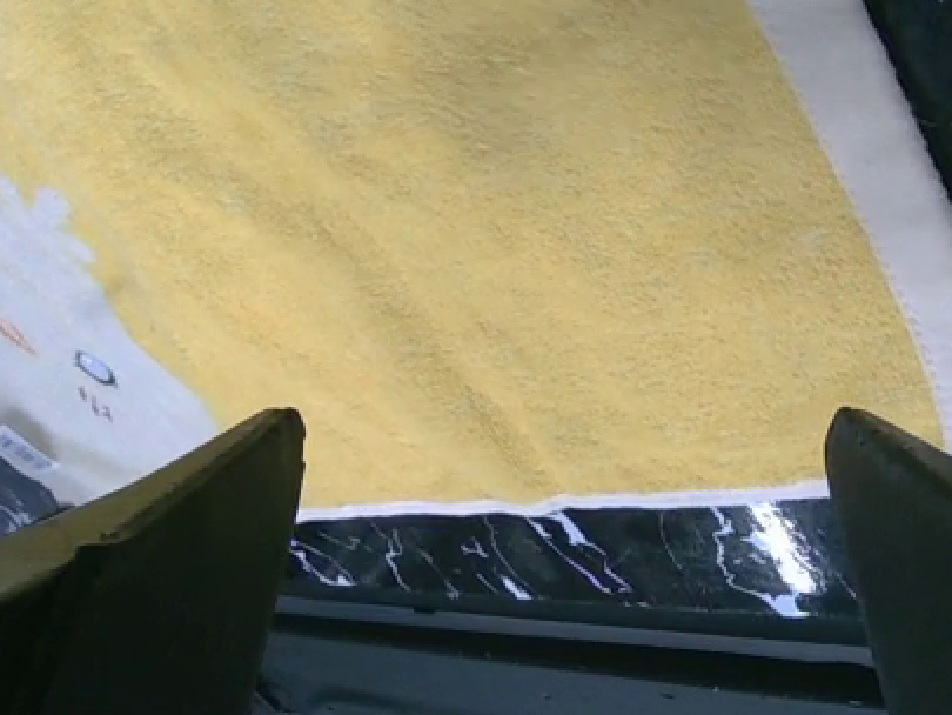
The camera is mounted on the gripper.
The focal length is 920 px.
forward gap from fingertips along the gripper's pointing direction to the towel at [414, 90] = 3.2 inches
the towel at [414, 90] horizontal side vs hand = left
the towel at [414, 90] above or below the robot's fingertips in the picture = above
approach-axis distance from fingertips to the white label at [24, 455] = 6.2 inches
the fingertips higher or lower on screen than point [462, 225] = lower
